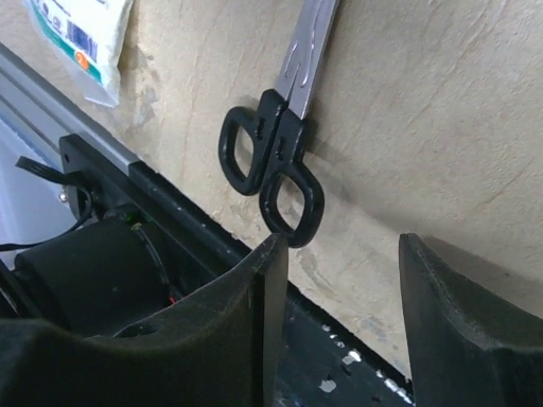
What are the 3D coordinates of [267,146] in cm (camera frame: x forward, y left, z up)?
(17.1, 0.1, 2.1)

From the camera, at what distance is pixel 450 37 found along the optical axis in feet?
0.38

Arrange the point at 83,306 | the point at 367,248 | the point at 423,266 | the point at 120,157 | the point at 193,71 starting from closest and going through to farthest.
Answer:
the point at 423,266 < the point at 367,248 < the point at 193,71 < the point at 83,306 < the point at 120,157

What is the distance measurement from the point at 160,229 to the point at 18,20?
0.18 meters

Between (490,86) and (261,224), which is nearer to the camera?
(490,86)

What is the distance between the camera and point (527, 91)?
0.348 feet

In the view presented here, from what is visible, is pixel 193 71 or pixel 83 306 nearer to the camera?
pixel 193 71

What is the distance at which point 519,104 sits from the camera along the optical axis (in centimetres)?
10.9

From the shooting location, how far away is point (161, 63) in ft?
0.73

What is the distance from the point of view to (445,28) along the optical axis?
116 mm

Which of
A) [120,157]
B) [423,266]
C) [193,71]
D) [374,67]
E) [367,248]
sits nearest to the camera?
[423,266]

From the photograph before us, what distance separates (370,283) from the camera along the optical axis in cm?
17.6

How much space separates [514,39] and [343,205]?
0.09 m

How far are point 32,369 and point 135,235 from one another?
0.767 feet

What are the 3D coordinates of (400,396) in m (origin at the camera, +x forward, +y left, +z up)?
(0.185, -0.053, -0.080)

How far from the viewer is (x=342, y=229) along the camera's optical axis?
17.6cm

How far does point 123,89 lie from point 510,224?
211mm

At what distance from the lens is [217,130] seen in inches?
8.30

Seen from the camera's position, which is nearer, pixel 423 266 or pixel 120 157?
pixel 423 266

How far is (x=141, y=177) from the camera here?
279 millimetres

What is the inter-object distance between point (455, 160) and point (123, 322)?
0.19 meters

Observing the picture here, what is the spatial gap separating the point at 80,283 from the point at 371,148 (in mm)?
163

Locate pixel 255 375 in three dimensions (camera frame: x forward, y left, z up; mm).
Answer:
(95, 3, -35)
